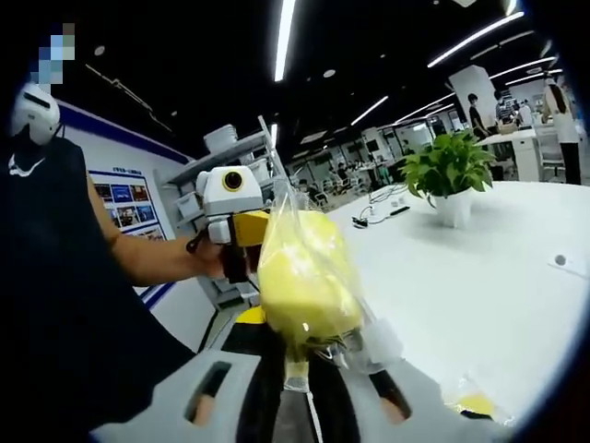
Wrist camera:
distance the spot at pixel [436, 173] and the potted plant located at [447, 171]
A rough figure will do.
about 70 millimetres
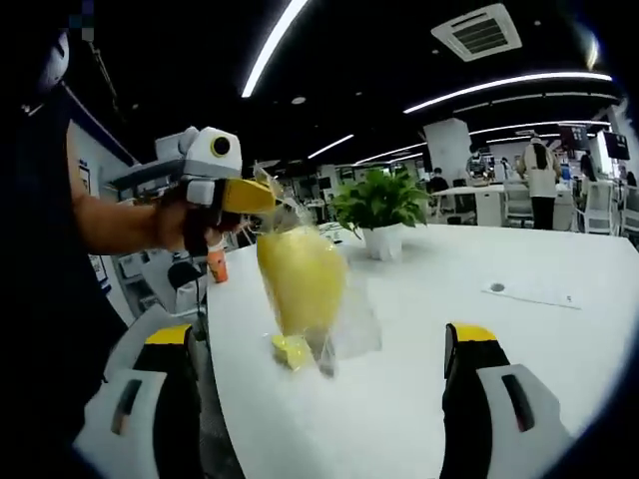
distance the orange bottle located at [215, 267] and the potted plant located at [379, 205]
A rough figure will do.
about 735 millimetres
